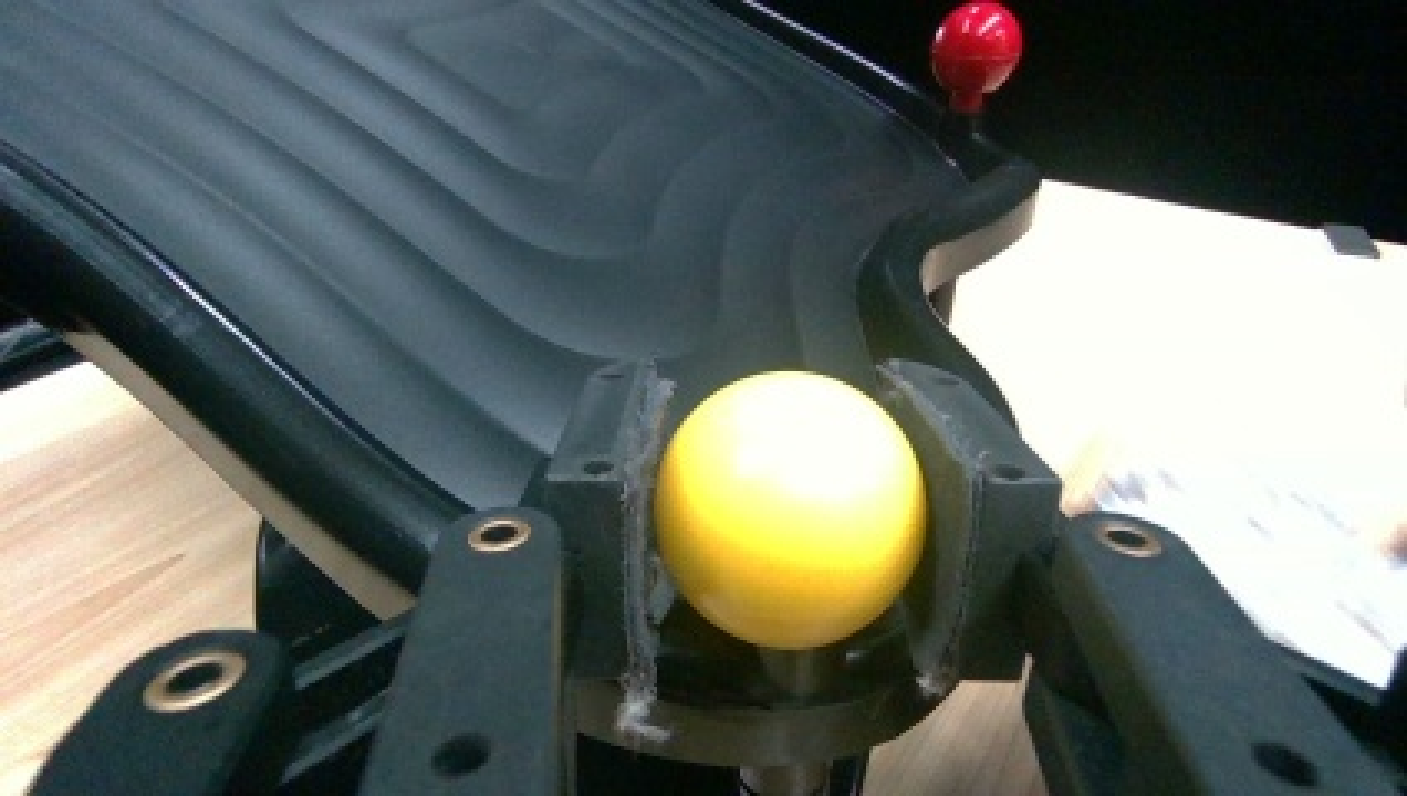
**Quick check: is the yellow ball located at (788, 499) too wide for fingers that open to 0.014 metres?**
Yep

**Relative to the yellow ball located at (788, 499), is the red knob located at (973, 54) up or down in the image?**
Up

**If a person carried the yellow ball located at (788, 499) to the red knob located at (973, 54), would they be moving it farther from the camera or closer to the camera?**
Farther

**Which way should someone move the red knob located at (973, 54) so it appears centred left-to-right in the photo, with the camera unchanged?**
Left

